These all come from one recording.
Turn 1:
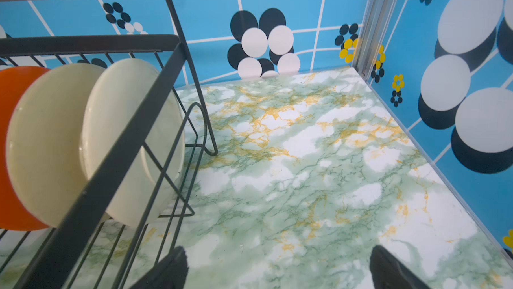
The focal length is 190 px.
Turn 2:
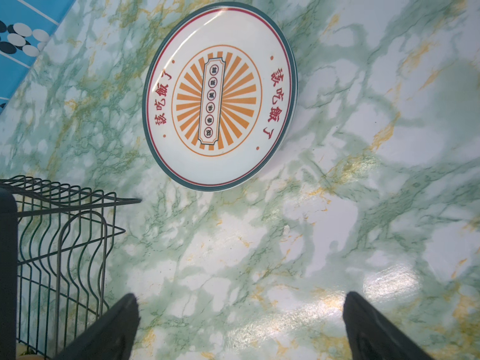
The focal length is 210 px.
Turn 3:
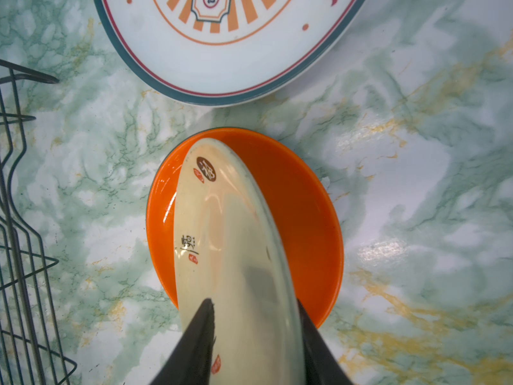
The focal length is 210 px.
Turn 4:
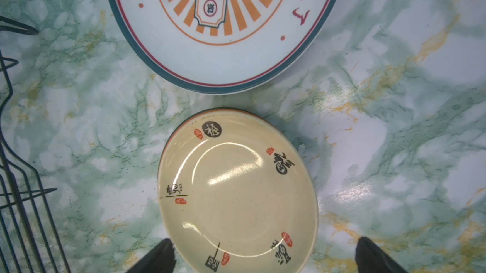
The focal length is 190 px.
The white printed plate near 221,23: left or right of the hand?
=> Left
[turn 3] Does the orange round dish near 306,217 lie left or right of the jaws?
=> Right
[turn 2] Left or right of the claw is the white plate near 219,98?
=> Left
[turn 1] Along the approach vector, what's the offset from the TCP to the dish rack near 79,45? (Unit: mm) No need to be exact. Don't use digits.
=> One hundred forty-eight millimetres
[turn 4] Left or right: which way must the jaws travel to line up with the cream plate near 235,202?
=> Left
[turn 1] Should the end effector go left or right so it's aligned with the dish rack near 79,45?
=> Left
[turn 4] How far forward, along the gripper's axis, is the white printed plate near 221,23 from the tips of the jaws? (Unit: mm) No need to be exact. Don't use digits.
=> One hundred five millimetres
